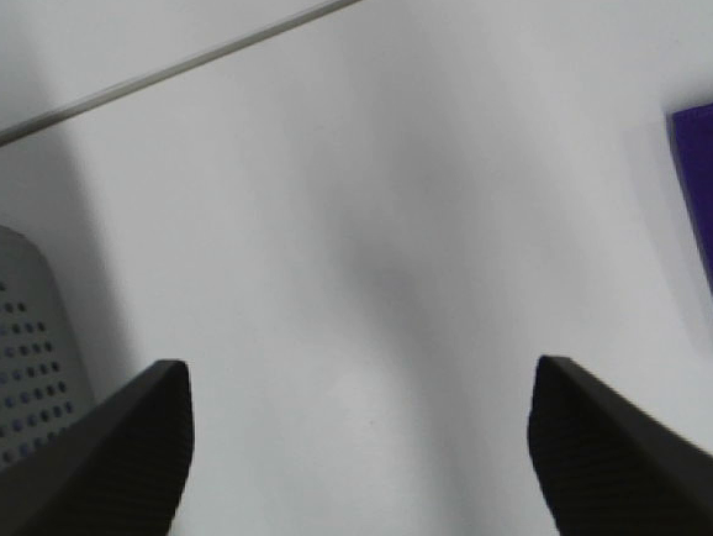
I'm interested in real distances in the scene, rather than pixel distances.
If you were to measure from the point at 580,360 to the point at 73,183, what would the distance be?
0.30 meters

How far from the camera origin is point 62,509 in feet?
0.24

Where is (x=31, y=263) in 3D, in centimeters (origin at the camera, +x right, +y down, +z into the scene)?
(-17.3, -0.3, 32.8)

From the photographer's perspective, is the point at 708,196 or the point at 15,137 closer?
the point at 708,196

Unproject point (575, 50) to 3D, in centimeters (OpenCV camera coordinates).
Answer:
(11.8, -11.8, 32.7)

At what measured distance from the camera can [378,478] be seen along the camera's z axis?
0.33 meters

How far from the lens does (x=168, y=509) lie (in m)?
0.11

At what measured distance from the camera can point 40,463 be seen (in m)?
0.08

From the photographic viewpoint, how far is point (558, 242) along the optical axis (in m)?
0.32

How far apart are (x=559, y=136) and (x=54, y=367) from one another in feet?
0.95

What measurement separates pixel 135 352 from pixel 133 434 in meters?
0.27

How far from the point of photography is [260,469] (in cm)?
33.4

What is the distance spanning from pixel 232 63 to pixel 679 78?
0.800ft

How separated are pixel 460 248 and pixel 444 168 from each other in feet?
0.15

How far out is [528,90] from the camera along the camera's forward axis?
32.8 cm

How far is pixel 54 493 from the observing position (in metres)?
0.07

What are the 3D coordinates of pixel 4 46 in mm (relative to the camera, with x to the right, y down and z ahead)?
(-209, -131, 360)

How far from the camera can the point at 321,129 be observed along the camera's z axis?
13.35 inches

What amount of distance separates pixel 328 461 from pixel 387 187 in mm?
151
